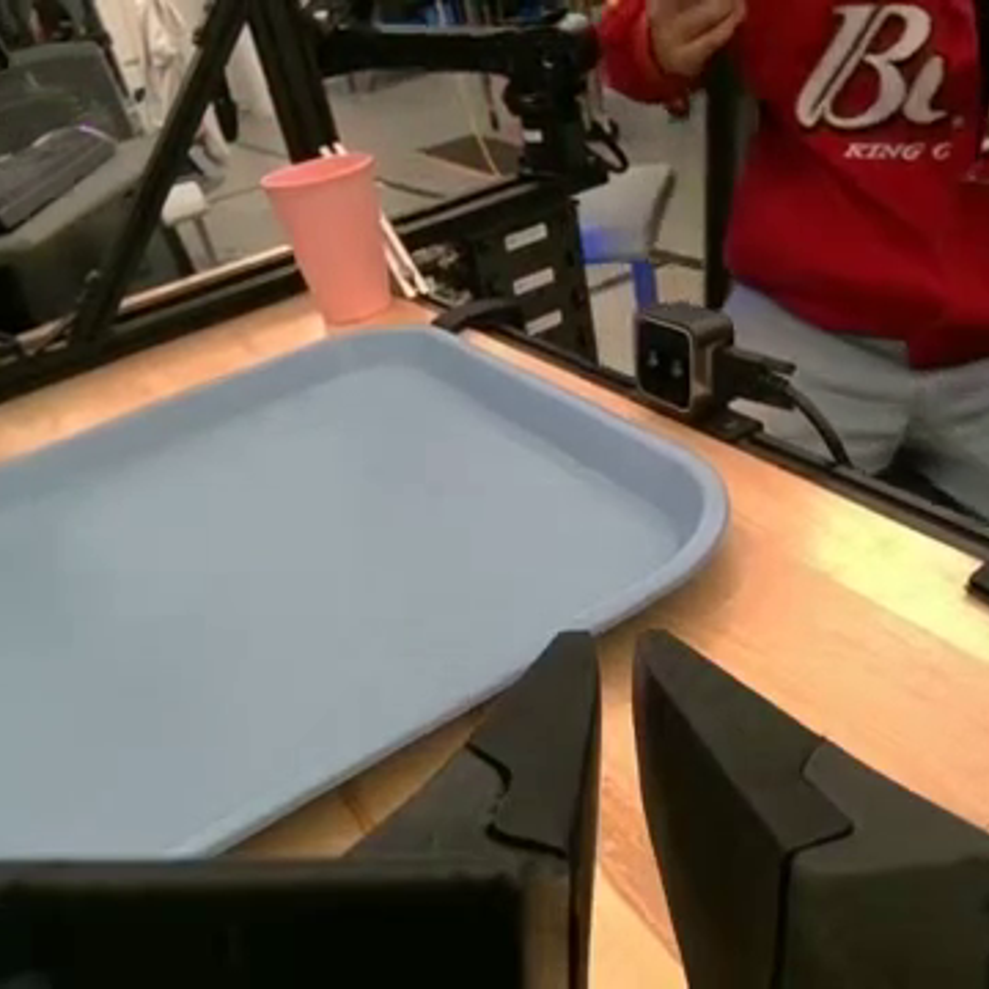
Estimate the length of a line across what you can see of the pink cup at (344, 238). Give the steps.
Real size: about 6.5 cm
Edges: (291, 249), (380, 231)
Size in pixels = sqrt((380 - 291)^2 + (249 - 231)^2) = 91 px
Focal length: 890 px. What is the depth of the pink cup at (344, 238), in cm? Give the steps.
Depth = focal length * real size / size in pixels = 890 * 6.5 / 91 = 63.6 cm
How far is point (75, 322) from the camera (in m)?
0.673
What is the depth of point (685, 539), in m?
0.351
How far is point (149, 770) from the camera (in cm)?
30.6
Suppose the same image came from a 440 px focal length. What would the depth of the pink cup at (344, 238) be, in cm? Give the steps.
Depth = focal length * real size / size in pixels = 440 * 6.5 / 91 = 31.4 cm
